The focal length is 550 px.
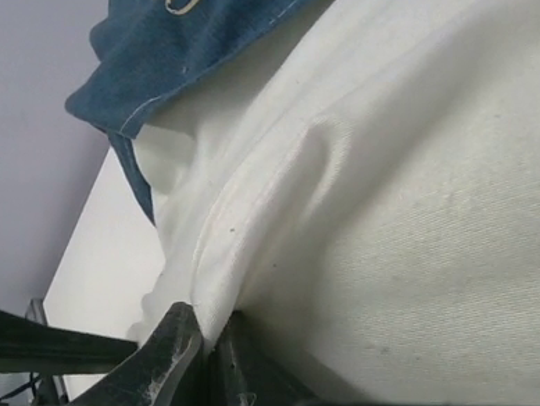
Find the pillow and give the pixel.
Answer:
(442,166)

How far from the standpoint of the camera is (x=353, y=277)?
0.12 m

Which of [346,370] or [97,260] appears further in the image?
[97,260]

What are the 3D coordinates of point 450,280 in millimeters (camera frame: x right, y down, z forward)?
(36, 16, 113)

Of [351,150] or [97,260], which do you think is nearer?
[351,150]

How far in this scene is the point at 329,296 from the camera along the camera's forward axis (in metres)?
0.12

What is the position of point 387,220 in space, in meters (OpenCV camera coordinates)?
(0.025, 0.004, 0.120)

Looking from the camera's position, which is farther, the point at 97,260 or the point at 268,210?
the point at 97,260

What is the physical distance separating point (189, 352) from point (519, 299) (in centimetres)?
6.4

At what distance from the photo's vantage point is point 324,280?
0.12 m

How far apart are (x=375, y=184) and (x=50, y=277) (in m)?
0.89

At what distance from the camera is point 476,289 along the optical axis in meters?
0.11

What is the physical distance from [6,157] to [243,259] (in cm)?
77.5

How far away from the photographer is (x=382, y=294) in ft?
0.39

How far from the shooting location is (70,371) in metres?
0.20

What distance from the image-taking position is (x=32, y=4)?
28.81 inches

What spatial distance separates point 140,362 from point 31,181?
0.81 meters

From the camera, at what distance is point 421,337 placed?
0.12 m
